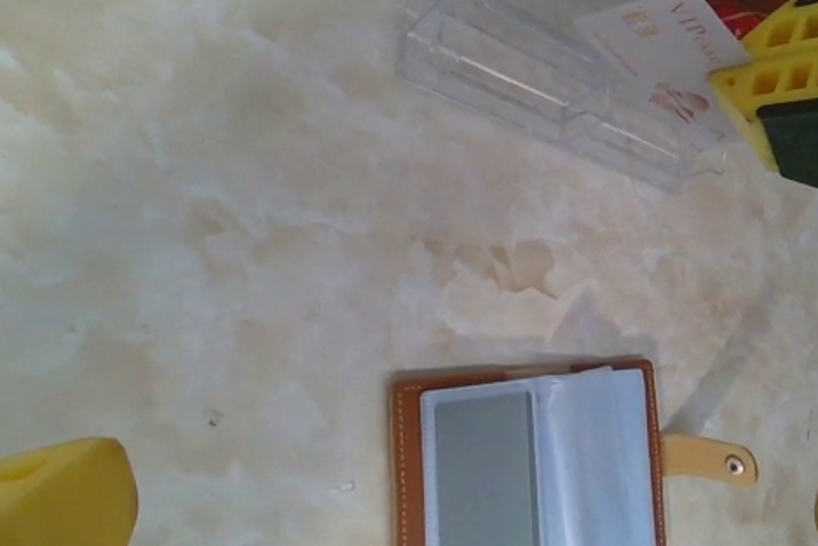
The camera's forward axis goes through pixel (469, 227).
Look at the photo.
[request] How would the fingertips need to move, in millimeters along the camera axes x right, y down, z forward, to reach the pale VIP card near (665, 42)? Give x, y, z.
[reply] (68, -100, 149)
